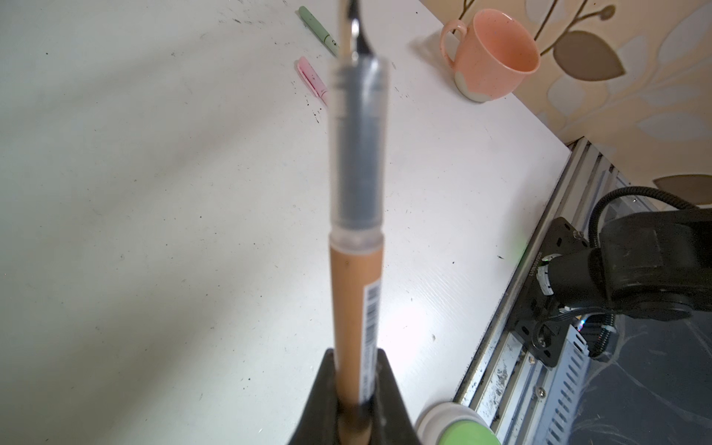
Weighing the pink pen at (308, 75) against the point at (239, 375) for camera distance, the nearer is the point at (239, 375).
Weighing the point at (502, 417) against the green pen at (315, 23) for camera distance, the nearer is the point at (502, 417).
Weighing the point at (290, 119) against the point at (641, 29) for camera distance, the nearer is the point at (290, 119).
Weighing the point at (553, 380) against the point at (267, 264) for camera distance, the nearer is the point at (267, 264).
Along the camera's viewing axis, the point at (465, 258) is 31.5 cm out.
